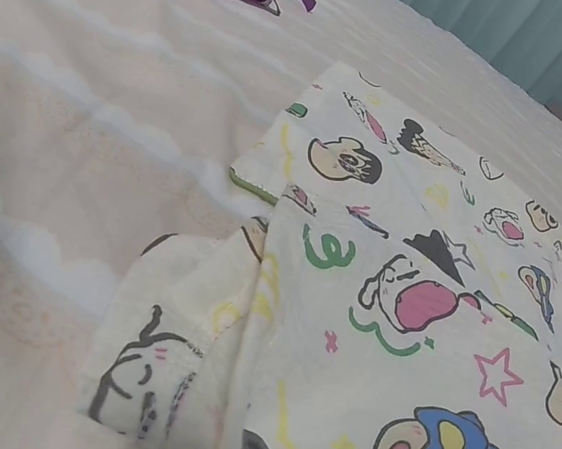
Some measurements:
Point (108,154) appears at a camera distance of 5.6 inches.
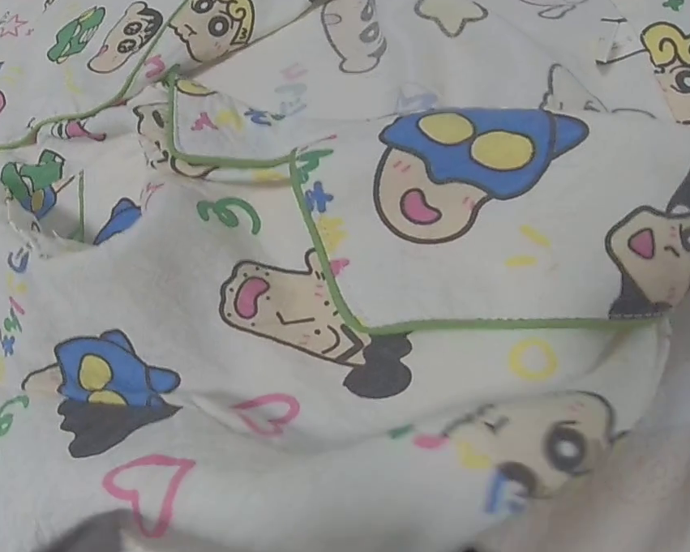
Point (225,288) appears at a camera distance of 4.9 inches.
